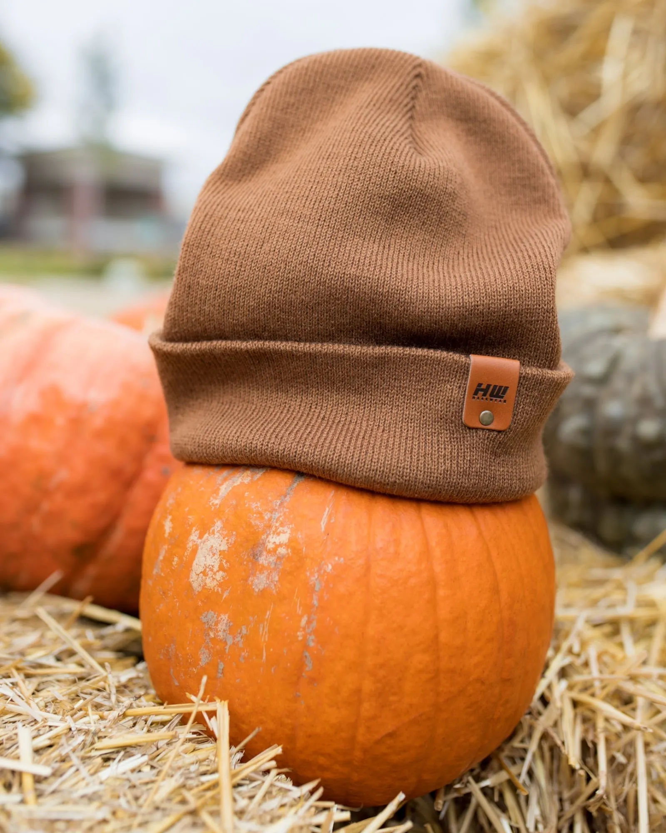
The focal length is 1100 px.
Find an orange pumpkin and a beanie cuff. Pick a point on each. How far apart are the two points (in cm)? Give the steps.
Orange pumpkin: pixel (347, 622), depth ≈ 55.8 cm
Beanie cuff: pixel (353, 416), depth ≈ 58.5 cm
Offset across the image ≈ 10.5 cm
Depth offset = 58.5 − 55.8 = 2.7 cm
Distance = √(offset across the image² + depth offset²) = √(10.5² + 2.7²) = 10.8 cm
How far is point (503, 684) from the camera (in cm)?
58.9
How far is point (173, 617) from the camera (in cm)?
59.3
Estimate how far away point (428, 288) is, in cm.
58.1
